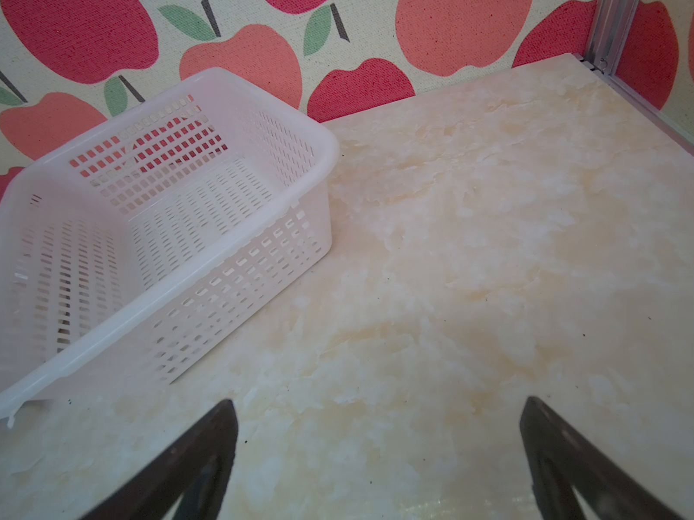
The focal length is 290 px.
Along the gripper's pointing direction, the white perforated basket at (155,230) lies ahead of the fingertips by 29.2 cm.
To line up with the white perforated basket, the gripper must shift left.
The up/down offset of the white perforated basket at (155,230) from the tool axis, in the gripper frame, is 6.5 cm down.
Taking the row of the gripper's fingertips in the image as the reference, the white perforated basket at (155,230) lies above it.
